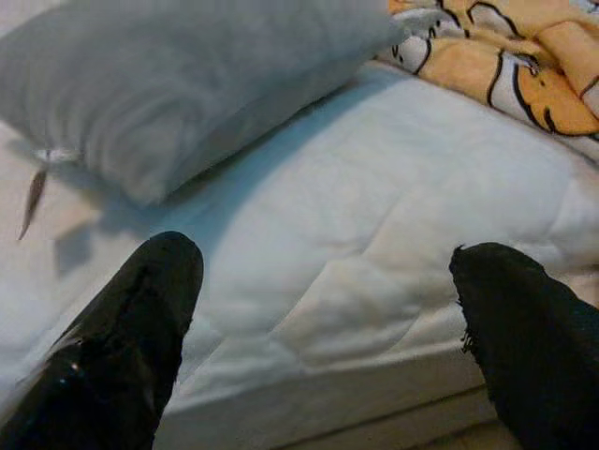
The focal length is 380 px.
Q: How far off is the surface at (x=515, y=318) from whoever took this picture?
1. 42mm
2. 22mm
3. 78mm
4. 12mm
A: 3. 78mm
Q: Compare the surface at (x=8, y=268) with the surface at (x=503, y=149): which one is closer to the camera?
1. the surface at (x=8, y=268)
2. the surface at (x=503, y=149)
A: 1. the surface at (x=8, y=268)
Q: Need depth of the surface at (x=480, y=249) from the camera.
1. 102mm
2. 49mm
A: 1. 102mm
